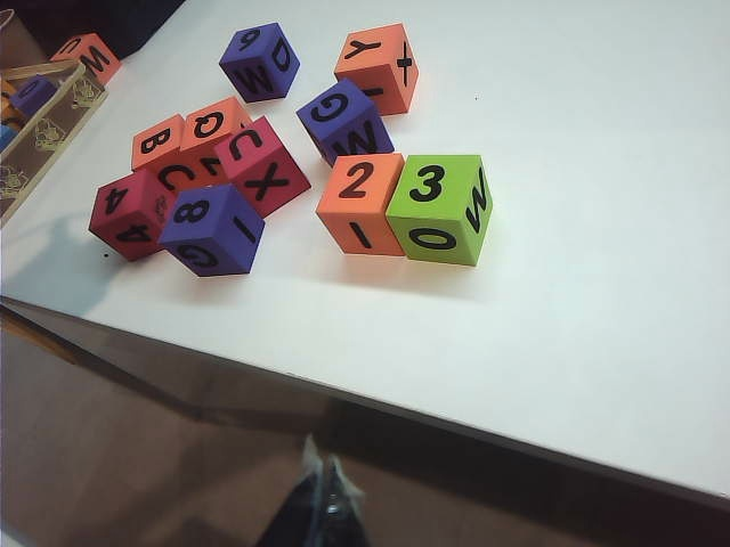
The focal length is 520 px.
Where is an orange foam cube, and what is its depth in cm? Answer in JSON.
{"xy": [87, 48], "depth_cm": 67.0}
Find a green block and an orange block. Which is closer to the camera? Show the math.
Green block: pixel (439, 210), depth ≈ 30.8 cm
Orange block: pixel (358, 193), depth ≈ 34.0 cm
Depths: 30.8 < 34.0
Closer to the camera: green block
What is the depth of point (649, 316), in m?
0.281
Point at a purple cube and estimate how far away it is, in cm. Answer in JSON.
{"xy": [211, 233], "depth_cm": 37.1}
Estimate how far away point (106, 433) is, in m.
1.369
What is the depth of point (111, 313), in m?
0.443
